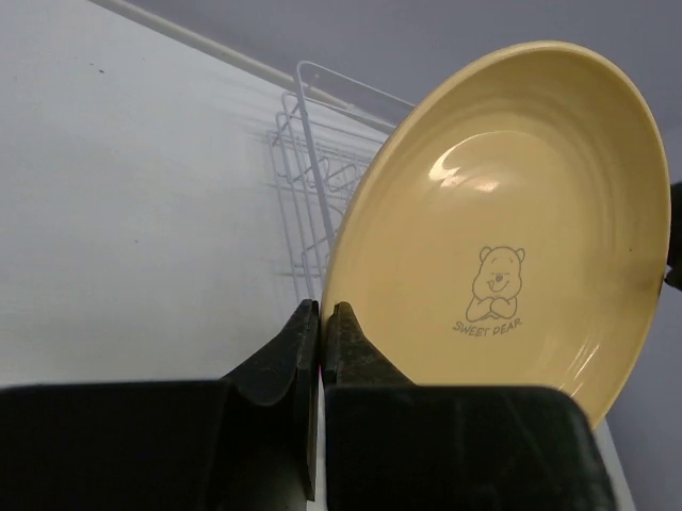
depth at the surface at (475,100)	15.4 cm.
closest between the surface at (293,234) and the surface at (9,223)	The surface at (9,223).
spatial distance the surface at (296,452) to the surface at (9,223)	35.0 cm.
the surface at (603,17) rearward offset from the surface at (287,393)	48.8 cm.
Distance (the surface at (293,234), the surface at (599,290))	32.1 cm.
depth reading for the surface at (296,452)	6.2 cm.
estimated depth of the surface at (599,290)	22.0 cm.
